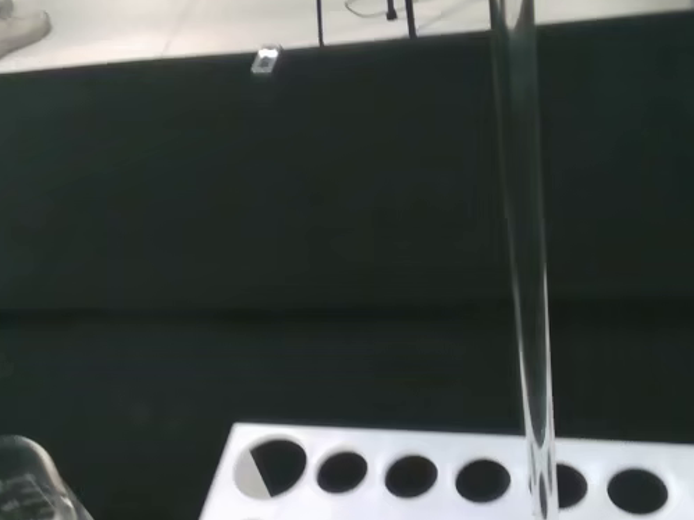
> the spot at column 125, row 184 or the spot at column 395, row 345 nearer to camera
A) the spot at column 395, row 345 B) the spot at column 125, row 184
A
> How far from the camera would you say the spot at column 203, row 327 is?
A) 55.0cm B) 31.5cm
A
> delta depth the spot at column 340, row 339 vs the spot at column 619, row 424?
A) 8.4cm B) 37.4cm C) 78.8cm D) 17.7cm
A
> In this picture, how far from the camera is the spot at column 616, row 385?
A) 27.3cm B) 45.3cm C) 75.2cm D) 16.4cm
B
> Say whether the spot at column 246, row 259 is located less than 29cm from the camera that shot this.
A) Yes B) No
B
